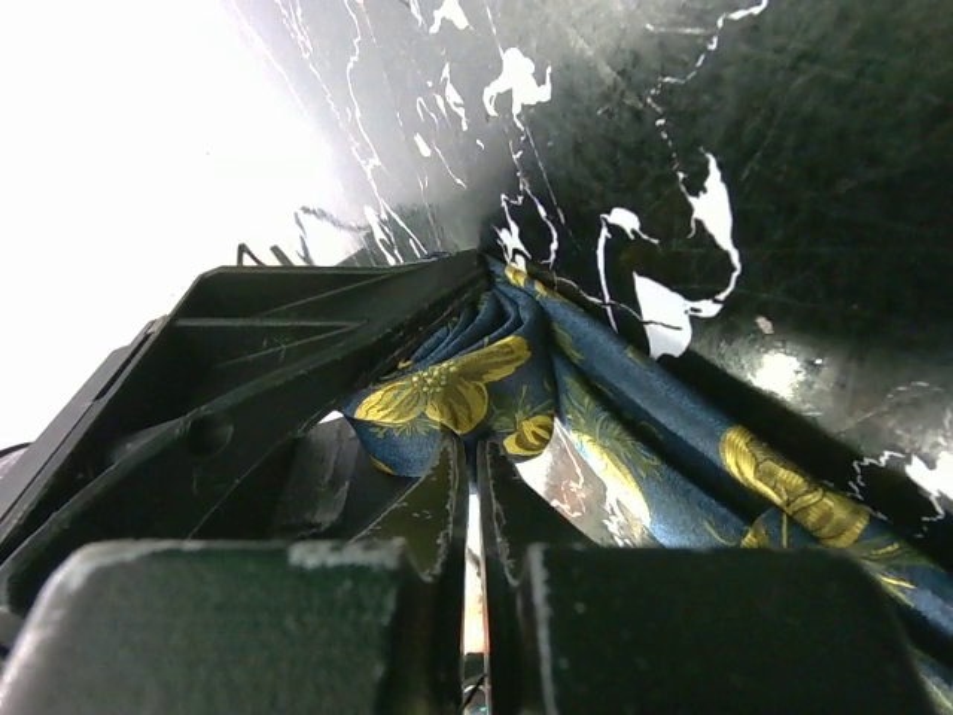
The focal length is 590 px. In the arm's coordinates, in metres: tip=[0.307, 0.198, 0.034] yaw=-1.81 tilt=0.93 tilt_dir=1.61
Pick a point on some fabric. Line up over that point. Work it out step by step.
Fabric: pixel (524, 364)
Spot straight below the gripper: (569, 369)
Error right in the image ≈ -0.002 m
Error up in the image ≈ 0.017 m
Image right, in the arm's axes = (cos(yaw), sin(yaw)) = (cos(-1.81), sin(-1.81)) = (-0.237, -0.972)
Image up, in the arm's axes = (-sin(yaw), cos(yaw)) = (0.972, -0.237)
Move = error right * image right + error up * image up = -0.002 * (-0.237, -0.972) + 0.017 * (0.972, -0.237) = (0.017, -0.002) m
New position = tip + move = (0.307, 0.198) + (0.017, -0.002) = (0.324, 0.196) m
Distance to move = sqrt(0.017^2 + (-0.002)^2) = 0.017 m
Lined up already (within 0.02 m)? 0.017 < 0.02, so yes
